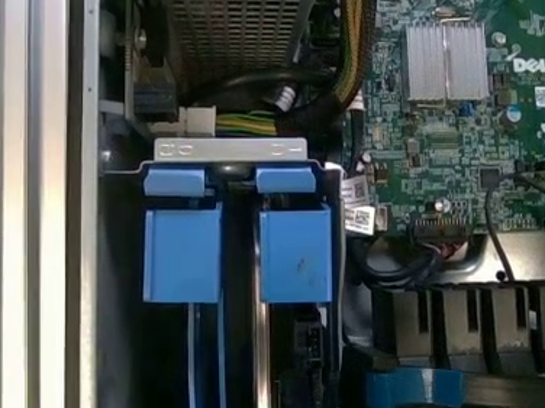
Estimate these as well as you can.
Estimate depth: the disk located at column 296, row 256. [centimetres] Answer in a sentence. -> It's roughly 16.2cm from the lens.
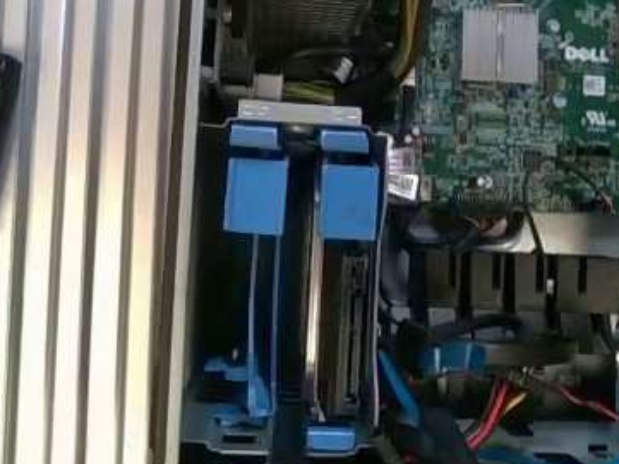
Estimate depth: the slatted desk located at column 76, row 93. [centimetres] Answer in a sentence. -> It's roughly 38.7cm from the lens.
